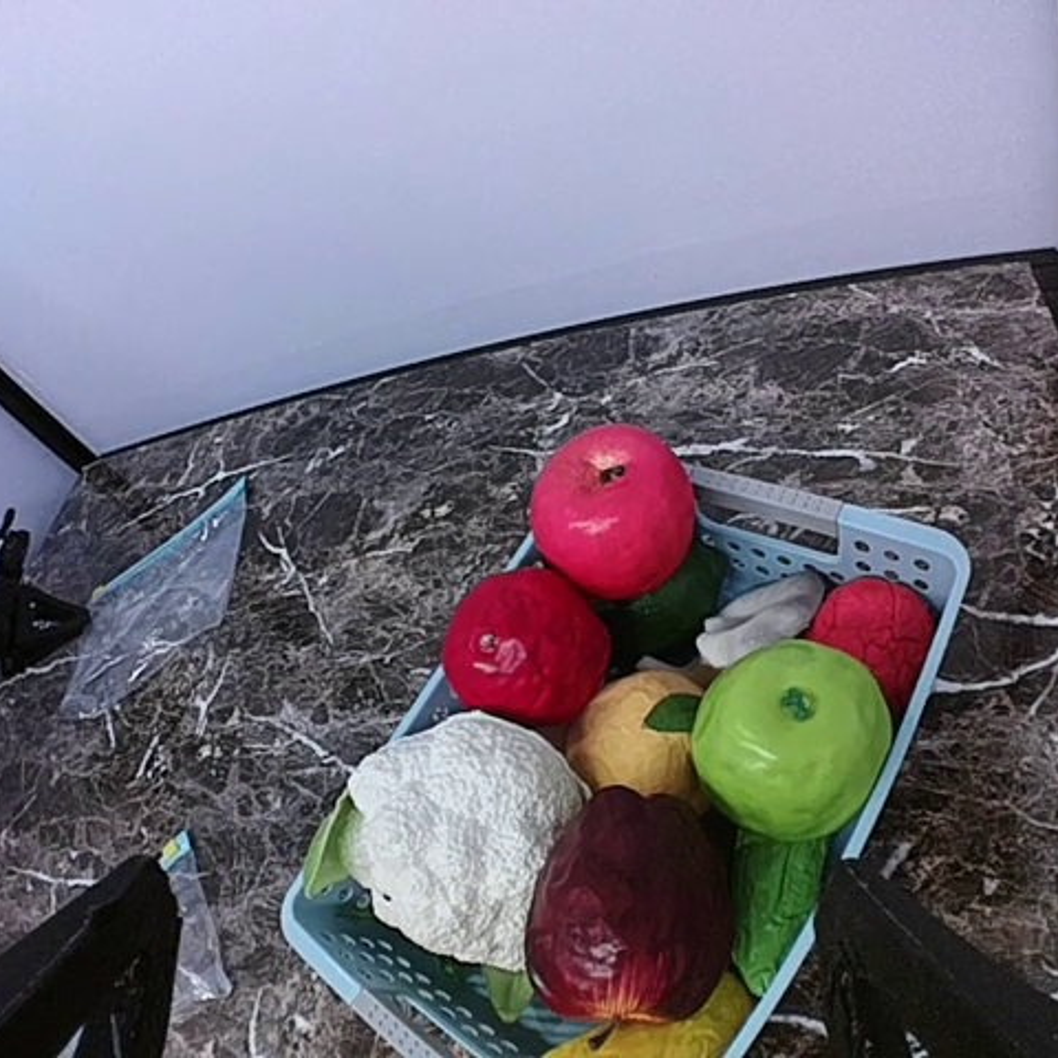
The food at (611, 505) — how wide is it in reality?
A. 76 mm
B. 40 mm
-> A
Now find how far the food at (611, 505) is from the basket at (424, 1003).
A. 239 mm
B. 402 mm
-> A
